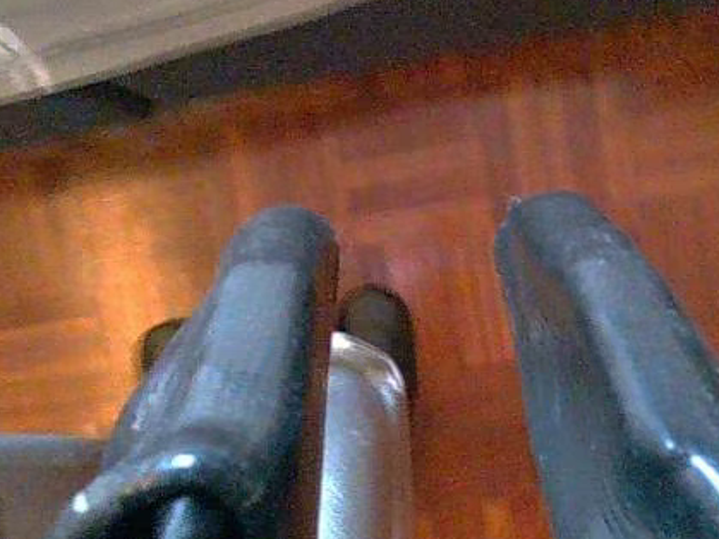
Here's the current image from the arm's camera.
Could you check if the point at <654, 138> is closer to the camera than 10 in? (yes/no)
No
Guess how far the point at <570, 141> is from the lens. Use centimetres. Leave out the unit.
63
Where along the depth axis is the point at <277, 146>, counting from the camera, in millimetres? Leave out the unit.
662
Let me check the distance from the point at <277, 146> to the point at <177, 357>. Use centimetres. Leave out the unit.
61
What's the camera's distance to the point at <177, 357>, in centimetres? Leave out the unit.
7
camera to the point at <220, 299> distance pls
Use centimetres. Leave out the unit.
7
